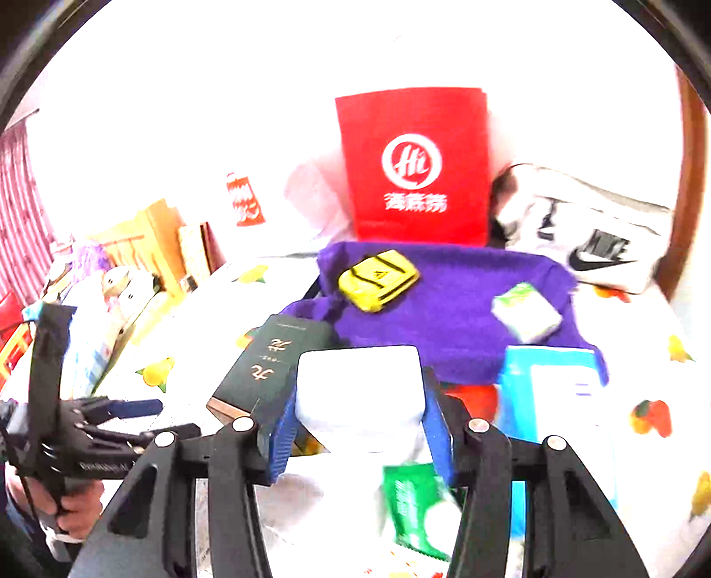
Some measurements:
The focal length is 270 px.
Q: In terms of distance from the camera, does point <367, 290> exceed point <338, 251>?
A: no
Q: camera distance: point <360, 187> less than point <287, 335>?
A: no
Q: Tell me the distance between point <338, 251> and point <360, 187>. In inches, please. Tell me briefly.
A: Somewhere around 4.5 inches.
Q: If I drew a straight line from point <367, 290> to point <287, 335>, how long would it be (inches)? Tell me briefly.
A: Approximately 4.9 inches.
